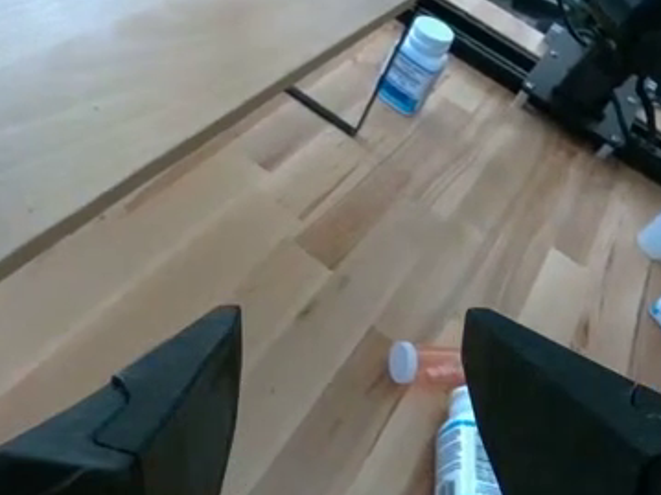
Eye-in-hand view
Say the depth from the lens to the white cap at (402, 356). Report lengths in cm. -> 38.3 centimeters from the camera.
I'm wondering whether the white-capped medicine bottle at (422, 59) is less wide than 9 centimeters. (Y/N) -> Y
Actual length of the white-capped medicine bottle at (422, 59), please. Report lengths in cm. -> I'd put the white-capped medicine bottle at (422, 59) at 8.7 centimeters.
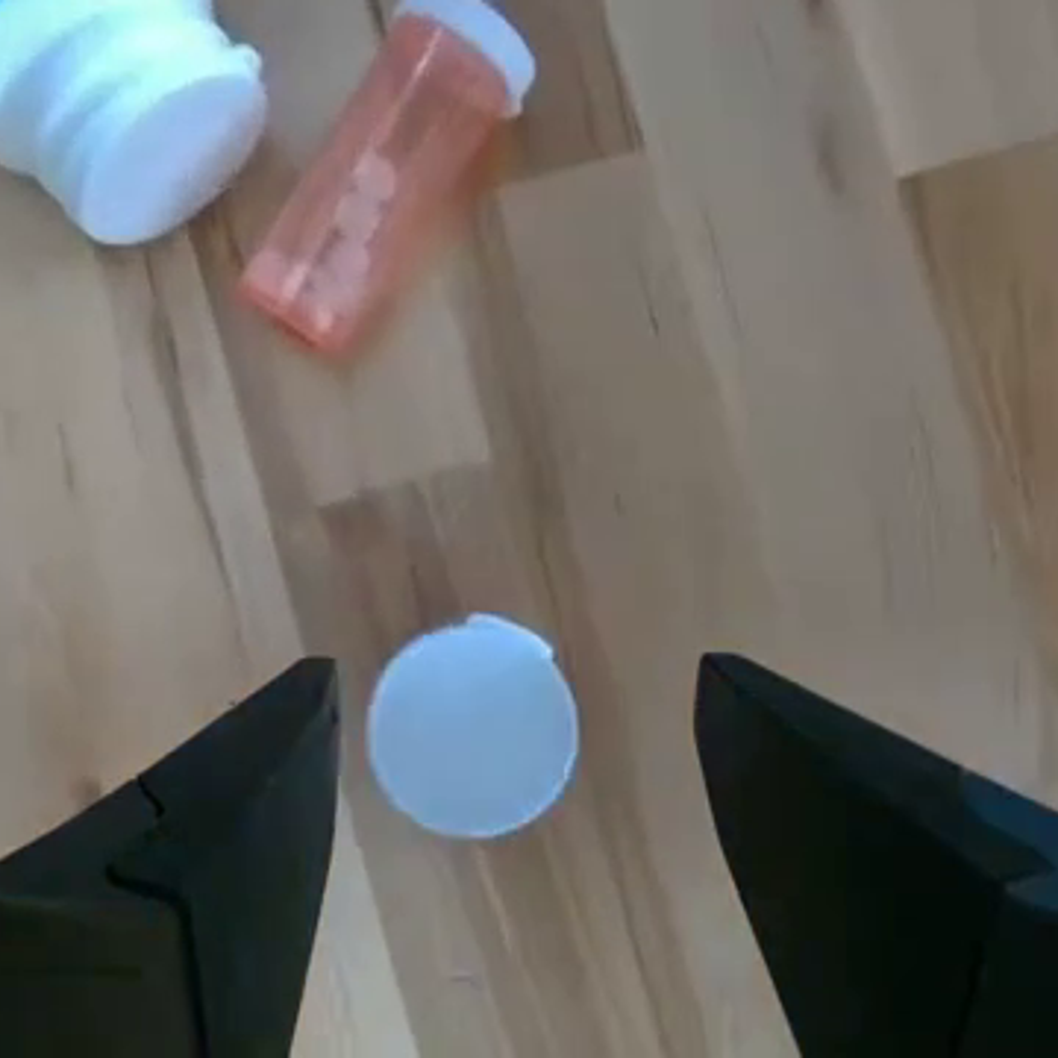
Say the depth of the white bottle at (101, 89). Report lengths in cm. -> 14.5 centimeters from the camera.
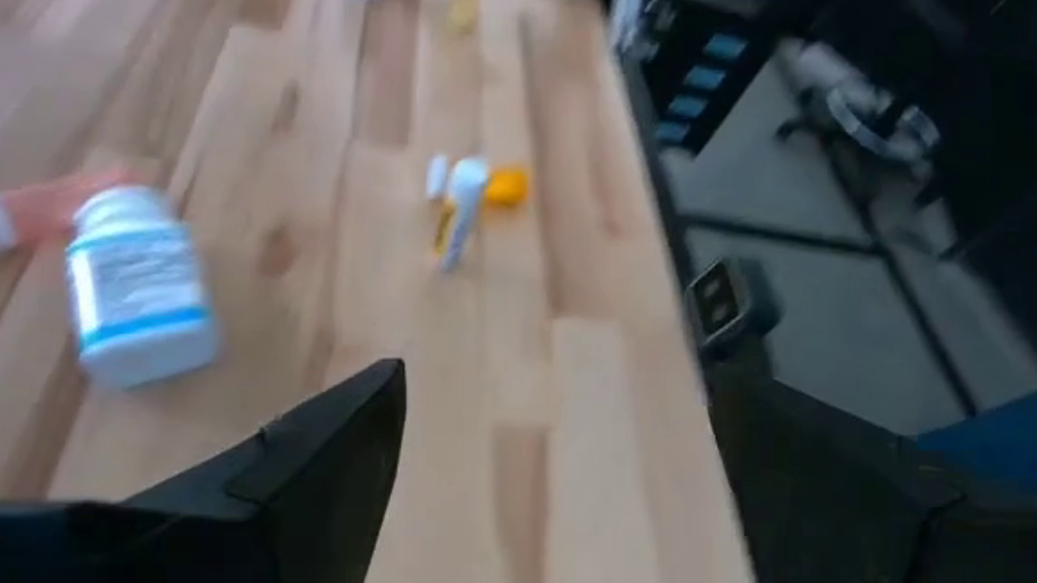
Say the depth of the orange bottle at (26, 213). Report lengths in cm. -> 27.5 centimeters from the camera.
